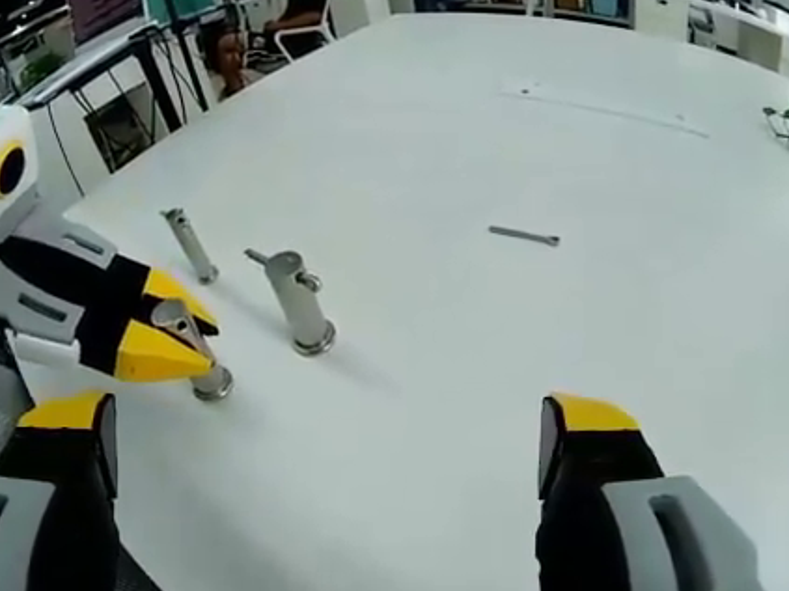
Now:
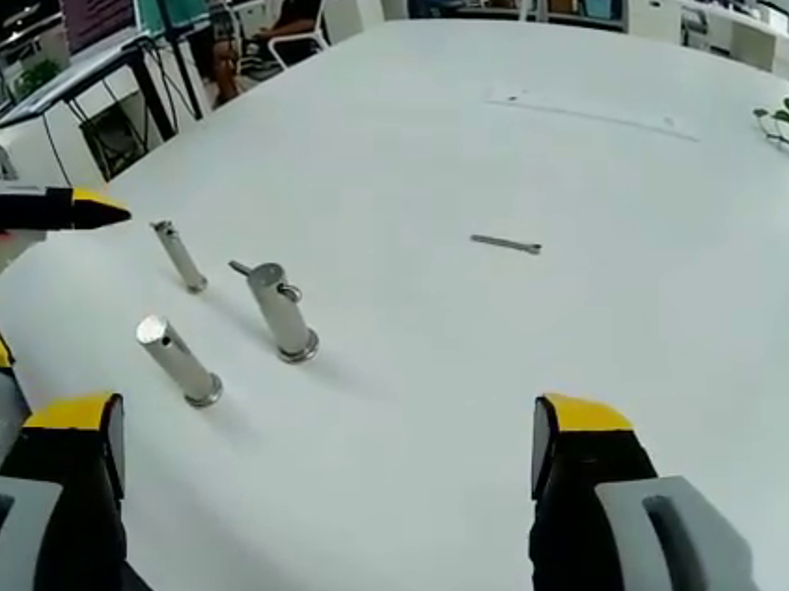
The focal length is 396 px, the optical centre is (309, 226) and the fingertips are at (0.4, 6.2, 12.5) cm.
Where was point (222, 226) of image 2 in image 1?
[233, 214]
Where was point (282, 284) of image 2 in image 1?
[301, 273]
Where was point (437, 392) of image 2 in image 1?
[453, 386]
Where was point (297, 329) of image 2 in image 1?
[314, 320]
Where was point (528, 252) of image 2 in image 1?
[546, 244]
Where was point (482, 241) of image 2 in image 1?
[498, 232]
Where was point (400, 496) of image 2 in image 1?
[415, 492]
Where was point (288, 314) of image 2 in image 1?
[305, 304]
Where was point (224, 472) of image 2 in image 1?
[235, 468]
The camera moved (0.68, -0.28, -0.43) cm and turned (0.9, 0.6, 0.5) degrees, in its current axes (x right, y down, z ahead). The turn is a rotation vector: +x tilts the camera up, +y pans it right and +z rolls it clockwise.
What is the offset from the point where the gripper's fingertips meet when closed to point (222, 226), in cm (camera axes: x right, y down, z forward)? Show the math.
In image 1: (233, 214)
Lens distortion: small
Without the rotation = (233, 214) rotated by (-0.9, -0.6, -0.5) degrees = (229, 221)
Disparity in x = 229 - 222 = 7 px, too small to triangulate
Depth ≈ 36.6 cm
Right of the camera = (x - centre x) · depth / focal length = (222 - 309) · 36.6 / 396 = -8.0 cm
Down from the camera = (y - centre y) · depth / focal length = (226 - 226) · 36.6 / 396 = 0.0 cm
Offset = (right, down, depth) - fingertips = (-8.0, 0.0, 36.6) - (0.4, 6.2, 12.5) = (-8.4, -6.2, 24.1) cm
Would the fingertips close on that exact spot? no
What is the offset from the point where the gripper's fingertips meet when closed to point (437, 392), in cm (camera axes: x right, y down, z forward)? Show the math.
In image 1: (453, 386)
Lens distortion: too large to triangulate
Depth ≈ 18.9 cm
Right of the camera ≈ 6.8 cm
Down from the camera ≈ 8.8 cm
Offset = (right, down, depth) - fingertips = (6.8, 8.8, 18.9) - (0.4, 6.2, 12.5) = (6.4, 2.6, 6.4) cm
Would the fingertips close on that exact spot? no
